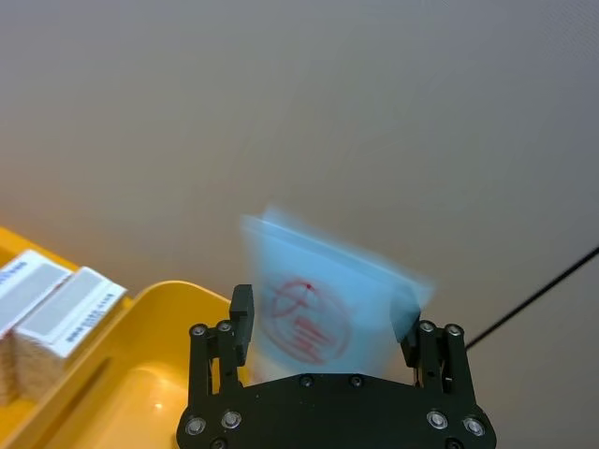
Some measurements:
1. Which sits in front relative to the camera, the small yellow bin or the white carton at [51, 336]?
white carton
2. Width across the white carton at [51, 336], please. Measure in m. Digits only.
0.037
